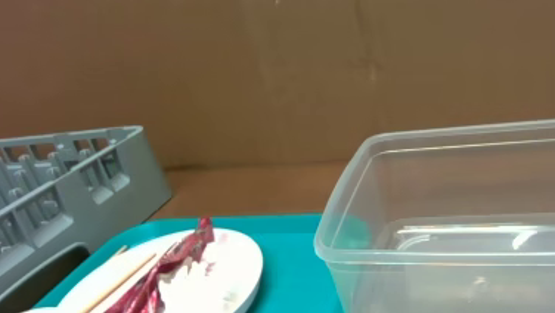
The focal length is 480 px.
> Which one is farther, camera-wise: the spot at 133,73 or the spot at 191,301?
Out of the spot at 133,73 and the spot at 191,301, the one further from the camera is the spot at 133,73.
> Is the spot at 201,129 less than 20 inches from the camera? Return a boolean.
false
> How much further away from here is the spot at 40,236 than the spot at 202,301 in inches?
The distance from the camera to the spot at 40,236 minus the distance to the spot at 202,301 comes out to 3.4 inches.
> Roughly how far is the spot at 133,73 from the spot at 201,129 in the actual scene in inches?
Measured point to point, the spot at 133,73 and the spot at 201,129 are 4.9 inches apart.
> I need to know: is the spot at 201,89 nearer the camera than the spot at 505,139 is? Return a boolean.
false
